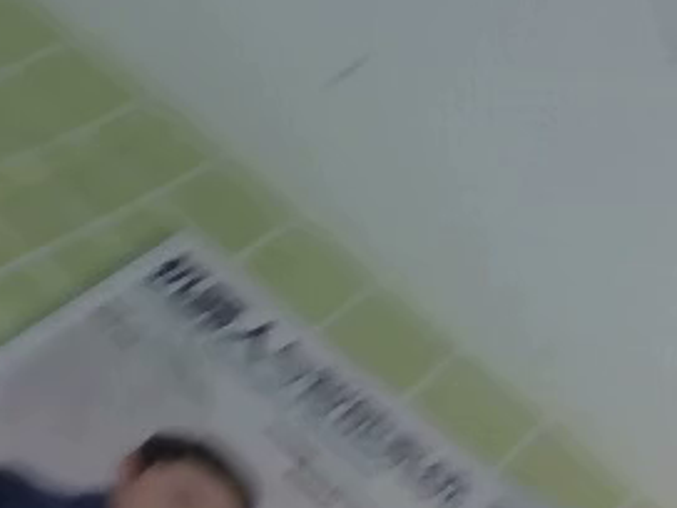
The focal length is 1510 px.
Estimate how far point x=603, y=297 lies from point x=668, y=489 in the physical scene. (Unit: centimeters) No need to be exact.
9 cm

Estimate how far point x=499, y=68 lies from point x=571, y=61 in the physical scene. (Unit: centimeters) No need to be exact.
3 cm

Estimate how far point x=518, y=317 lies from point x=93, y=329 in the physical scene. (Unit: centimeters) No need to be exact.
19 cm

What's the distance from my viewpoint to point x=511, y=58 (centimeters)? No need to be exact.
60 cm

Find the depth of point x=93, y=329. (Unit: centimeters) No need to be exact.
59 cm

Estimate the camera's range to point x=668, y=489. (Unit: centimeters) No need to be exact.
65 cm

